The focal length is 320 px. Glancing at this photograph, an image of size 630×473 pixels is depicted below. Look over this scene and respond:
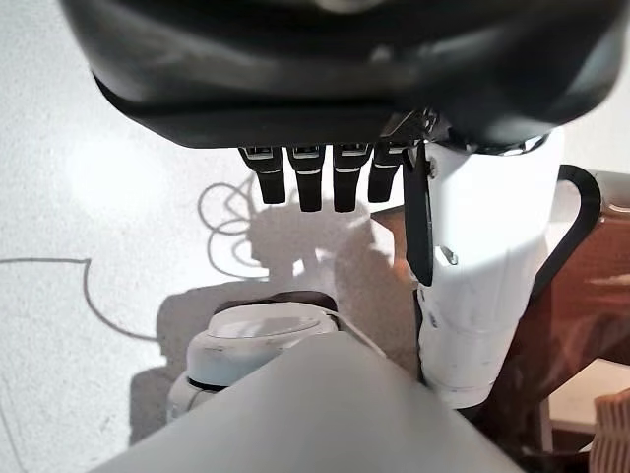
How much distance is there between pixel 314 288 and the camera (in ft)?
1.594

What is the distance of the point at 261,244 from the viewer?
48.2 cm

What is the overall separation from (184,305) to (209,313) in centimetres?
3.6

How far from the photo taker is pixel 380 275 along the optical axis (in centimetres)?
51.1

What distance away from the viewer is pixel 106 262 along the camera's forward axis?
44.2 cm

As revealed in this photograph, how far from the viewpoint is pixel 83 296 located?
43.1cm

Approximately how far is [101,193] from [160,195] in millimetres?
79

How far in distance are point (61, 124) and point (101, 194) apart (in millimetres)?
122

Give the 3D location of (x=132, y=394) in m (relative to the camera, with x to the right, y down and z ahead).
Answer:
(-0.255, 0.218, 0.423)

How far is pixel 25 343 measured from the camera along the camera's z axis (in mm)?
415

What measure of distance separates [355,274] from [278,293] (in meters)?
0.124

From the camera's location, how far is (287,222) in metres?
0.497

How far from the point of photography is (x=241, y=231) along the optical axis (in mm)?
480

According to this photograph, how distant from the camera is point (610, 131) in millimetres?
663

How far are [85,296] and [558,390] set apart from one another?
0.761m

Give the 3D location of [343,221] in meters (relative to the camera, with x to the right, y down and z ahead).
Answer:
(0.030, -0.015, 0.516)

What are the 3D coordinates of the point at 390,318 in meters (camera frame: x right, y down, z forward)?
(0.104, 0.138, 0.501)

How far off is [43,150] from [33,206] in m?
0.083
